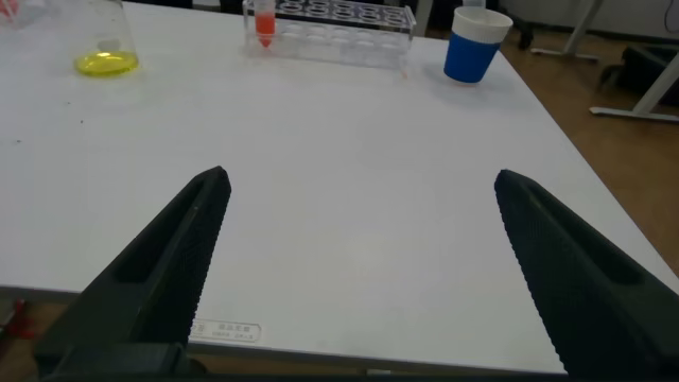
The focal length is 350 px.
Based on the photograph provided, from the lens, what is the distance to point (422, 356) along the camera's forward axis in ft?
0.724

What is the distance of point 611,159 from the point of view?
1.724 meters

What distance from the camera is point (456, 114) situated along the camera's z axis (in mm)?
447

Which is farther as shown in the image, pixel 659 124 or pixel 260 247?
pixel 659 124

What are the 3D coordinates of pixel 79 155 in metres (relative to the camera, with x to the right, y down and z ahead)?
(-0.243, -0.037, 0.322)

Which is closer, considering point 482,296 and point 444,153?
point 482,296

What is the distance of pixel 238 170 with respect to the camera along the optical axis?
329 millimetres

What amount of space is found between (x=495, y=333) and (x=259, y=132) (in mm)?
291

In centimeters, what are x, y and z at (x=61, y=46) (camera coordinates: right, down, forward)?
(-38.1, -20.5, 47.1)

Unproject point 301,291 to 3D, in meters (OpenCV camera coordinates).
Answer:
(-0.025, 0.069, 0.245)

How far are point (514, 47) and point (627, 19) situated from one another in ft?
4.539

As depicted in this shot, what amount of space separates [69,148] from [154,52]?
0.225m

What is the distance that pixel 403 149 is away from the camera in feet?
1.247

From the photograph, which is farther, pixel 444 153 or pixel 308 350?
pixel 444 153

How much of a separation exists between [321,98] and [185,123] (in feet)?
0.552

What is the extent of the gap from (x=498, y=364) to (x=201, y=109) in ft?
1.238

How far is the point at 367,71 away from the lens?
0.513 m

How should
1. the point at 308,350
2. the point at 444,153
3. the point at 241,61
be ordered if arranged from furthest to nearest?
1. the point at 241,61
2. the point at 444,153
3. the point at 308,350

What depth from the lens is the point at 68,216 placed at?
27.0 centimetres

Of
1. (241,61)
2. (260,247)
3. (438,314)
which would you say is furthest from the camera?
(241,61)

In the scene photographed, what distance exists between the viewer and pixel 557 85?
230.7 centimetres

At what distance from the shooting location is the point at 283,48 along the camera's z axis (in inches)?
20.36

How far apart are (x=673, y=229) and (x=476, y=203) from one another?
1.657 m
